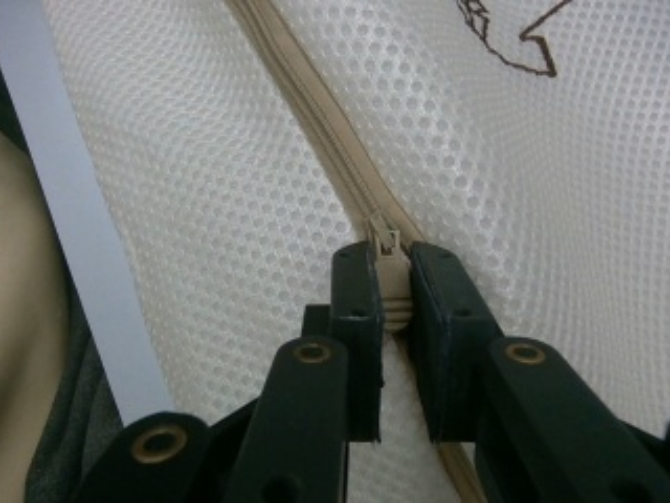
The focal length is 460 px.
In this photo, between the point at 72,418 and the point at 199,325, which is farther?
the point at 72,418

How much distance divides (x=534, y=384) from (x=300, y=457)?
0.108 ft

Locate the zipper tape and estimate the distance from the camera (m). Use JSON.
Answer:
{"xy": [317, 116], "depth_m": 0.111}

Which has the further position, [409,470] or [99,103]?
[99,103]

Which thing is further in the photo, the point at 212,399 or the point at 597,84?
the point at 597,84

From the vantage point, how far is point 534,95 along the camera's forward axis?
0.523ft

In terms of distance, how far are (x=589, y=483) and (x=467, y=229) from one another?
2.28 inches

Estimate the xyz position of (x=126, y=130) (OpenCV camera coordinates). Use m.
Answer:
(-0.069, -0.040, 0.152)

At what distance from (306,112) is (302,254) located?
0.04m

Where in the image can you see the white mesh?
(641, 210)

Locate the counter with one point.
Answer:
(74, 221)

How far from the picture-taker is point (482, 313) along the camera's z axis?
0.243 feet

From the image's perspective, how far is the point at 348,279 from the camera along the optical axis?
8.5cm

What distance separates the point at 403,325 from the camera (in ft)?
0.31

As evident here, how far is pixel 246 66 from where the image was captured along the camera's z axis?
0.440 ft

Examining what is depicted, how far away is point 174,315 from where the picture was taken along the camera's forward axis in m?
0.13

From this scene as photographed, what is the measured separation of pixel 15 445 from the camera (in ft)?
0.64

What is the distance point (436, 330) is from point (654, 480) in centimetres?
3.6

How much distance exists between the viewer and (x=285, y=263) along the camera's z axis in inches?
4.42

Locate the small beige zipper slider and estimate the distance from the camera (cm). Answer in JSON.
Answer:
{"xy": [386, 256], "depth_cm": 9.8}

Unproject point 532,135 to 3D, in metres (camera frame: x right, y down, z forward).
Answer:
(0.064, -0.038, 0.145)
